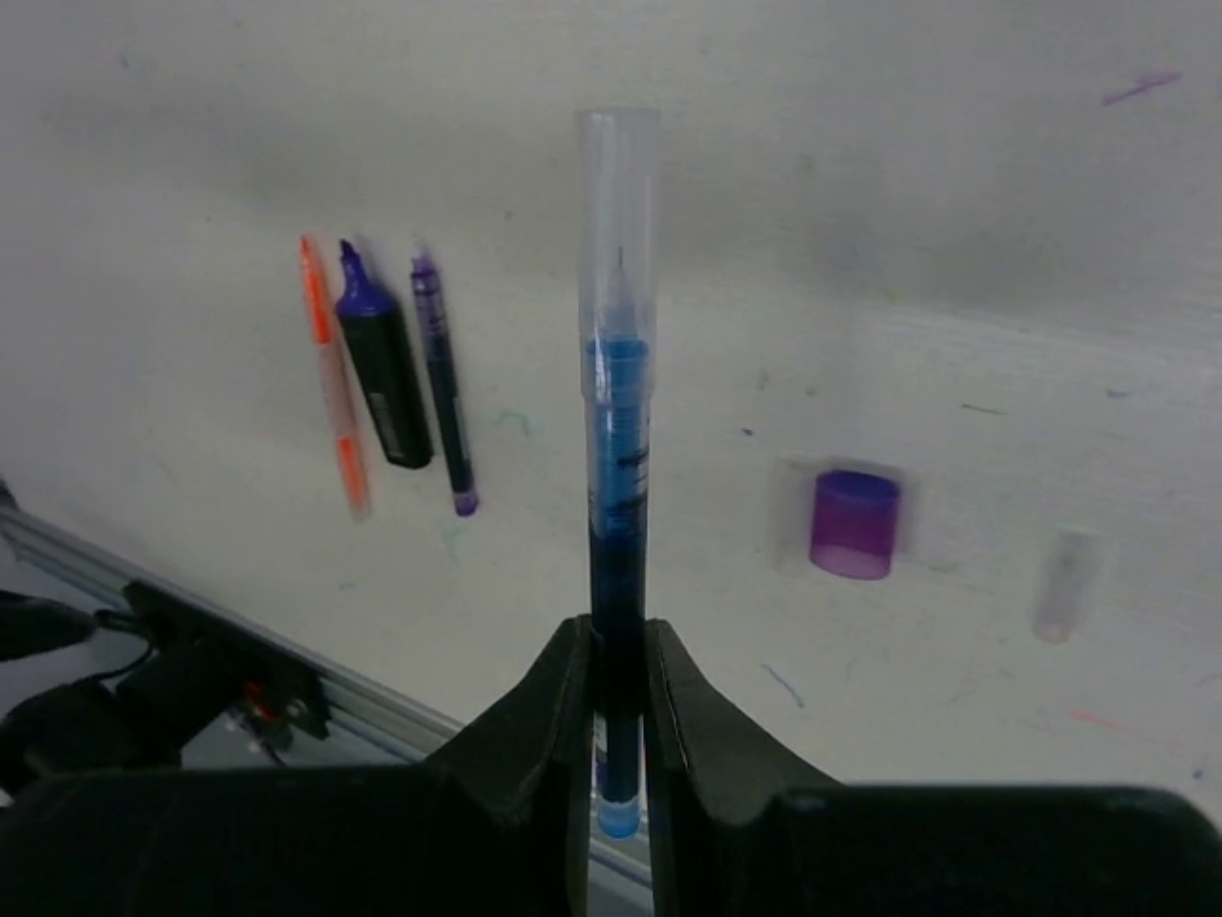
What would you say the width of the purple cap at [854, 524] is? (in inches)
1.0 inches

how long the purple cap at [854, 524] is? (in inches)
1.4 inches

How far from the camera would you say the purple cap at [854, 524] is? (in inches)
9.2 inches

